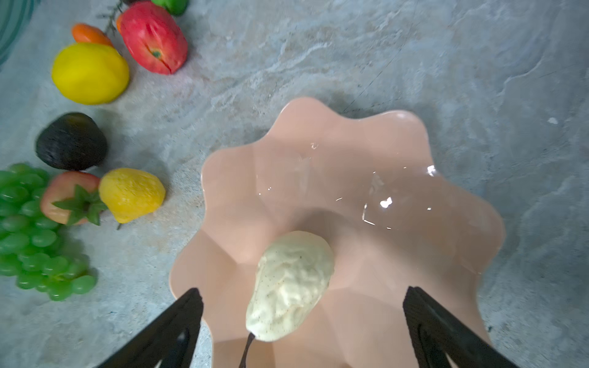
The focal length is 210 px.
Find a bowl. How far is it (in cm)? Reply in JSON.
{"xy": [350, 152], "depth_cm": 20.6}
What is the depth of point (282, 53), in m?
0.282
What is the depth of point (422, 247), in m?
0.185
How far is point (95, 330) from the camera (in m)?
0.236
